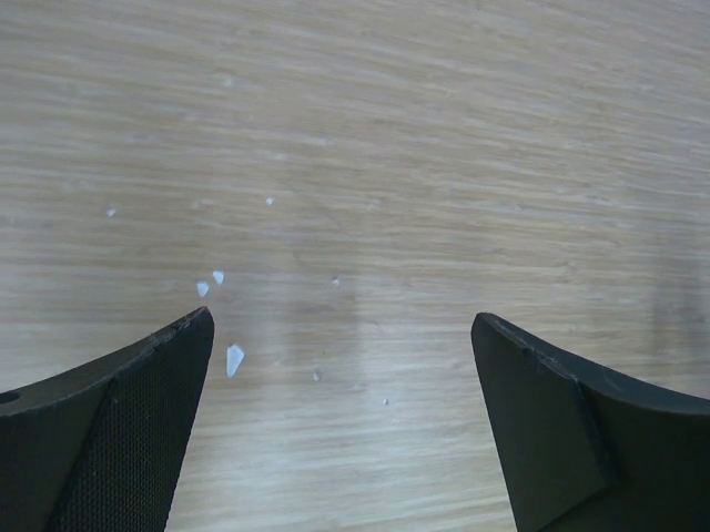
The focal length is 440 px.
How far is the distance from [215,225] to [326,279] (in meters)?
0.07

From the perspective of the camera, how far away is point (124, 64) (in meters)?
0.23

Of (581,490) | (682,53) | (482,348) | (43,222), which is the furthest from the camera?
(682,53)

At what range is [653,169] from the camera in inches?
13.81

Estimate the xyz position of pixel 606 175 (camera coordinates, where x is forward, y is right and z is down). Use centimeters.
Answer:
(33.3, 19.3, -7.2)

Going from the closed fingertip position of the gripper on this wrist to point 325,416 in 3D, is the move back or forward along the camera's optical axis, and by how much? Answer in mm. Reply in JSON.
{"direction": "forward", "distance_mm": 95}

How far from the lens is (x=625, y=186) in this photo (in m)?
0.34

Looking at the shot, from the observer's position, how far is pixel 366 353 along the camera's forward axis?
0.26 meters

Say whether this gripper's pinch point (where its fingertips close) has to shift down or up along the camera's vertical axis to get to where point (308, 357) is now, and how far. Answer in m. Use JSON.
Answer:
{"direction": "down", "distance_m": 0.032}

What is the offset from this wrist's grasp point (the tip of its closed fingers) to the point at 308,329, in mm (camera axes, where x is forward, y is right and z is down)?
(98, -23, 16)

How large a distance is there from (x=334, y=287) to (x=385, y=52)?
0.16 m

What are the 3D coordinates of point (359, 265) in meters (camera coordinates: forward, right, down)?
(0.261, 0.002, -0.002)

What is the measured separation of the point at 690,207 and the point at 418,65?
26.2 cm

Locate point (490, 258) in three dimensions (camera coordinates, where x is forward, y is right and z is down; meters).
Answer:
(0.291, 0.090, -0.006)

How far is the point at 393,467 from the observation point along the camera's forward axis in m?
0.25

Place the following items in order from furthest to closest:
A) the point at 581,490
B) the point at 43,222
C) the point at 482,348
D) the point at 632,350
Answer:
the point at 632,350
the point at 43,222
the point at 482,348
the point at 581,490

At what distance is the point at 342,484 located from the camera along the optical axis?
243mm

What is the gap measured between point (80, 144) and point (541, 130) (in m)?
0.30

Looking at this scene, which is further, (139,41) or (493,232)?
(493,232)

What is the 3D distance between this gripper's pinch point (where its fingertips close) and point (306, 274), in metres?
0.10

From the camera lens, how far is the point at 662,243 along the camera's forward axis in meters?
0.34

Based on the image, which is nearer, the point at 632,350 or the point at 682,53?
the point at 632,350

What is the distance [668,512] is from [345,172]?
0.745ft

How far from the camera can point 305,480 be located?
0.24 m

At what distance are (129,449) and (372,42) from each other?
27.0 cm

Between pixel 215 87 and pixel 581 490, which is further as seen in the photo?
pixel 215 87

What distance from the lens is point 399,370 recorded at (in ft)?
0.86
